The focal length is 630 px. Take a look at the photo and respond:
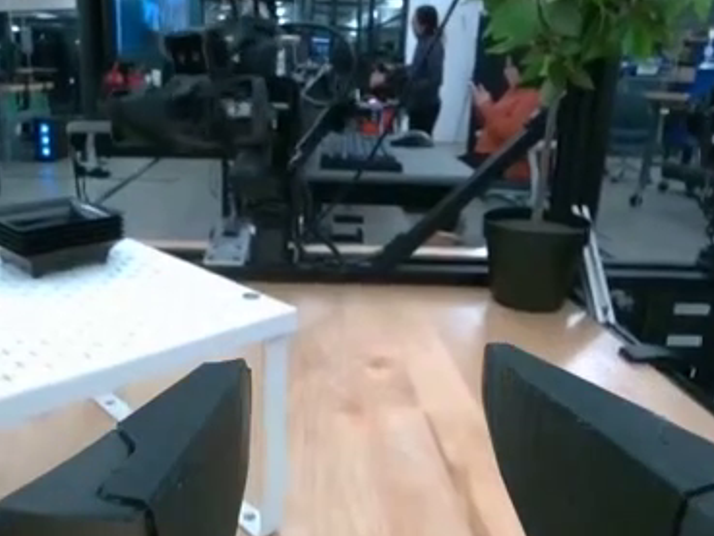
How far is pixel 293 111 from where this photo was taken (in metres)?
0.697

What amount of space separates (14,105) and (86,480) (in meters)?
5.066

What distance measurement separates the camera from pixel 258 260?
0.771 metres

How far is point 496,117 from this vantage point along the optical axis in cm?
319.5

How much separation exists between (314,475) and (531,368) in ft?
1.103

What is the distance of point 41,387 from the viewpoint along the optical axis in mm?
214

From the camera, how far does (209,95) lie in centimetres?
55.7

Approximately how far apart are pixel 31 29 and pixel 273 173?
421.4 cm

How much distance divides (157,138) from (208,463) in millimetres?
517

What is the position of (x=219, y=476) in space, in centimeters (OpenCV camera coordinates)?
(-1.8, 2.8, 8.2)

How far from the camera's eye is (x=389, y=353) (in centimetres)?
58.8

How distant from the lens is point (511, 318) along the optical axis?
0.699 m

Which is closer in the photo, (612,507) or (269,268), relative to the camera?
(612,507)

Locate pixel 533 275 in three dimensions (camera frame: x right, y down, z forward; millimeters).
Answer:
(190, 8, 702)

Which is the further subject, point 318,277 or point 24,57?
point 24,57

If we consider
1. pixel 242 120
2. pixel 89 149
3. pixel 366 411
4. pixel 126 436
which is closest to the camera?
pixel 126 436

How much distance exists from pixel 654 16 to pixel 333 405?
1.444 feet

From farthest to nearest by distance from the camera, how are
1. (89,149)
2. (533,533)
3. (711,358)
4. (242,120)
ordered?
(89,149) > (711,358) > (242,120) > (533,533)

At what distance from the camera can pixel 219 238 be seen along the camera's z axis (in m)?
0.823

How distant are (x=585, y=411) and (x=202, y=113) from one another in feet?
1.740

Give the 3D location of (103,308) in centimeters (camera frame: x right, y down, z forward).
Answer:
(-12.1, 1.9, 28.9)

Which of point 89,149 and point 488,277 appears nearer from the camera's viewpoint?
point 488,277

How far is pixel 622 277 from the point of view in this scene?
80.3 centimetres
